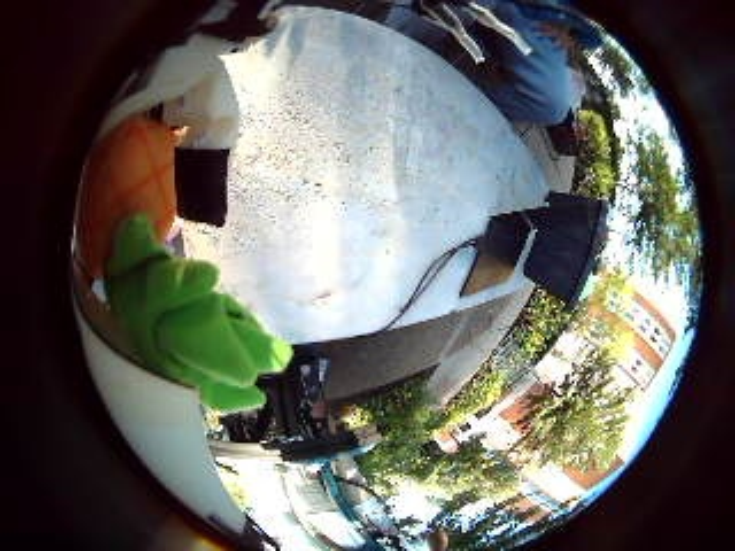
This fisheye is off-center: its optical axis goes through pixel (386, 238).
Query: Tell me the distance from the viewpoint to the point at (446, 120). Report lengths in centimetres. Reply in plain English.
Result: Looking through the camera, the point at (446, 120) is about 23.9 centimetres away.
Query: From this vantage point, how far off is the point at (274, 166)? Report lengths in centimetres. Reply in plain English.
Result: The point at (274, 166) appears at a camera distance of 16.9 centimetres.
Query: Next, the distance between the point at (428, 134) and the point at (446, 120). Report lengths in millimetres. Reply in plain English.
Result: In the real scene, the point at (428, 134) and the point at (446, 120) are separated by 54 millimetres, point to point.
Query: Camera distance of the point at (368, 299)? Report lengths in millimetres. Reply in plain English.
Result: The point at (368, 299) appears at a camera distance of 325 millimetres.
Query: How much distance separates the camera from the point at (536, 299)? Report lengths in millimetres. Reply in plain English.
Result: The point at (536, 299) is at a depth of 2875 millimetres.
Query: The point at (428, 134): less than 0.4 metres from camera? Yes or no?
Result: Yes.
